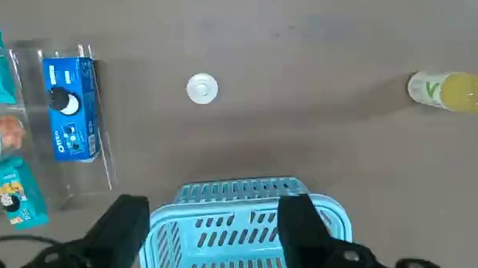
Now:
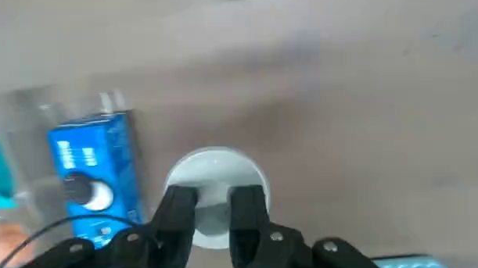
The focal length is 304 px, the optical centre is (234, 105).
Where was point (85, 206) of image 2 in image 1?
[61, 111]
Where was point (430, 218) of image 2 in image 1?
[294, 149]
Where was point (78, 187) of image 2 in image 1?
[58, 98]
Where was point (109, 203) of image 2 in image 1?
[76, 110]
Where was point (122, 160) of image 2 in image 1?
[88, 86]
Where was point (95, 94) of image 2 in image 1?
[74, 47]
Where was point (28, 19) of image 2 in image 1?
out of view
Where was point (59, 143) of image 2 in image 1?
[48, 66]
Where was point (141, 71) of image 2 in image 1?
[107, 34]
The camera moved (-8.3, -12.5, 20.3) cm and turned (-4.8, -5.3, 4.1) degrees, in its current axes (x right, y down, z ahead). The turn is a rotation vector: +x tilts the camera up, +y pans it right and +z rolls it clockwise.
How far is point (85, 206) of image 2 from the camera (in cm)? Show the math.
In image 1: (61, 111)
Lens distortion: small
Without the rotation = (61, 111) rotated by (4.8, 5.3, -4.1) degrees = (96, 97)
Parallax in y = 97 - 206 = -109 px
Pixels from centre = 97 - 105 = -8 px
Depth = (focal length * move down - pixels from centre * move ahead) / parallax = (304 * (-12.5) - (-8) * 20.3) / (-109) = (-3800 - (-162.4)) / (-109) = -3637.6 / (-109) = 33.4 cm
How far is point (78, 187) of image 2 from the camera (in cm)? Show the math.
In image 1: (58, 98)
Lens distortion: small
Without the rotation = (58, 98) rotated by (4.8, 5.3, -4.1) degrees = (92, 84)
Parallax in y = 84 - 187 = -103 px
Pixels from centre = 84 - 105 = -21 px
Depth = (focal length * move down - pixels from centre * move ahead) / parallax = (304 * (-12.5) - (-21) * 20.3) / (-103) = (-3800 - (-426.3)) / (-103) = -3373.7 / (-103) = 32.8 cm
